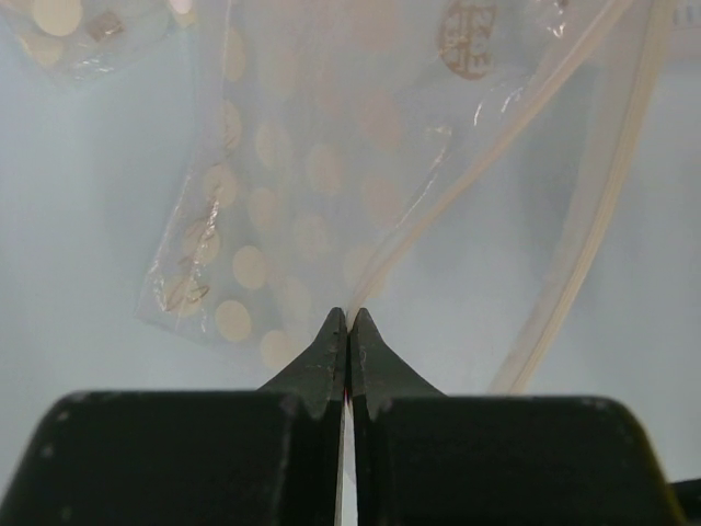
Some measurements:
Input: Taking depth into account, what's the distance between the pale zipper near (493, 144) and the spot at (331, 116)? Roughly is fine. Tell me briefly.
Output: Approximately 11 centimeters.
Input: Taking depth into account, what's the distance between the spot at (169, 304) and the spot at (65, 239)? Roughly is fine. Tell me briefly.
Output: Approximately 8 centimeters.
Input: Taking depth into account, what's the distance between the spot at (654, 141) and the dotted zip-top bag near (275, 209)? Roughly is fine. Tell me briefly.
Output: Approximately 27 centimeters.
